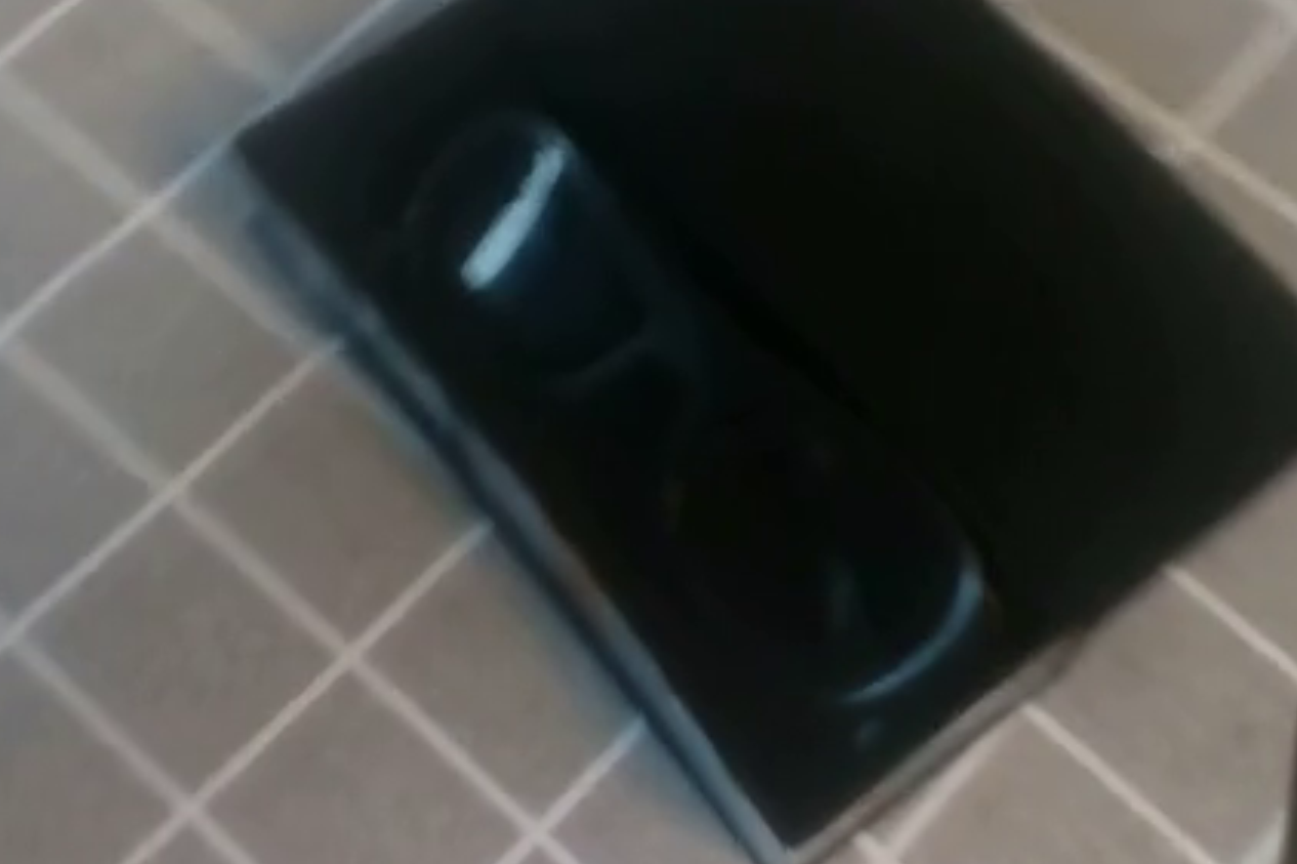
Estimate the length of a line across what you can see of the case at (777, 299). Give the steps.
Physical size ≈ 13.3 cm
Edge pixels: (496, 526), (1062, 71)
Apparent size = √((1062 − 496)² + (526 − 71)²) = 726 px
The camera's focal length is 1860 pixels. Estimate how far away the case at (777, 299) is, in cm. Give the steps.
Distance = focal length × physical size / apparent size = 1860 × 13.3 / 726 = 34.1 cm
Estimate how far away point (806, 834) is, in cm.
30.0
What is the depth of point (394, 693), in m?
0.340
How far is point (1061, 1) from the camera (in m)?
0.394
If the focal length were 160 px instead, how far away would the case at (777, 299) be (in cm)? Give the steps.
Distance = focal length × physical size / apparent size = 160 × 13.3 / 726 = 2.9 cm
